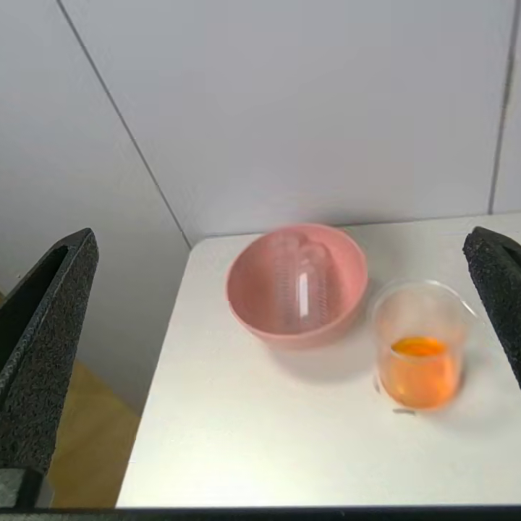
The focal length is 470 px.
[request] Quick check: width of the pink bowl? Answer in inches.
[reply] About 5.9 in, judging by the image.
